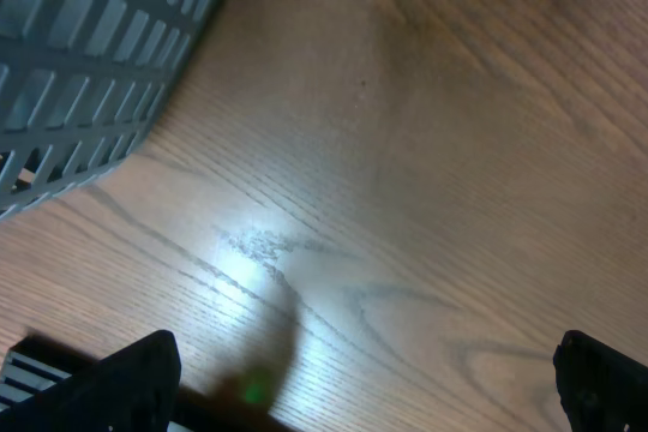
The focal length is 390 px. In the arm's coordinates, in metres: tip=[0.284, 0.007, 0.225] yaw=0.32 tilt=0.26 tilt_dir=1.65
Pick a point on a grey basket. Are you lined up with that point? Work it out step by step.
Grey basket: at (82, 59)
Going straight down, the gripper lands at: (345, 199)
Gap right in the image ≈ -0.111 m
Gap up in the image ≈ 0.082 m
Image right, in the arm's axes = (cos(yaw), sin(yaw)) = (cos(0.32), sin(0.32)) = (0.949, 0.315)
Image up, in the arm's axes = (-sin(yaw), cos(yaw)) = (-0.315, 0.949)
Move = gap right × image right + gap up × image up = -0.111 × (0.949, 0.315) + 0.082 × (-0.315, 0.949) = (-0.131, 0.043) m
Target = tip + move = (0.284, 0.007) + (-0.131, 0.043) = (0.153, 0.050) m
Distance to move = √((-0.131)² + 0.043²) = 0.138 m
Lined up (within 0.02 m)? 0.138 ≥ 0.02, so no
